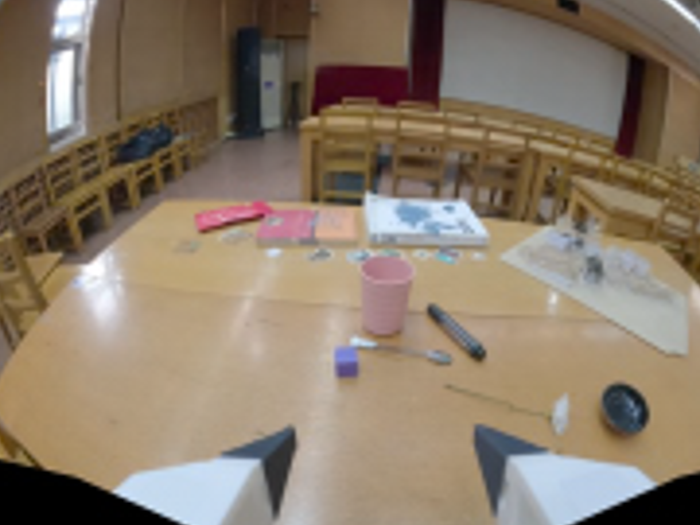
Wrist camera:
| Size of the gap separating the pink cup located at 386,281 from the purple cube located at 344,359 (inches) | 2.6 |
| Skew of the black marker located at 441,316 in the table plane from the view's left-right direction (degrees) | 62 |
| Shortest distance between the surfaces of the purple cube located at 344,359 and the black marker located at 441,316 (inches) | 6.0 |
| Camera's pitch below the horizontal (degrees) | 32 |
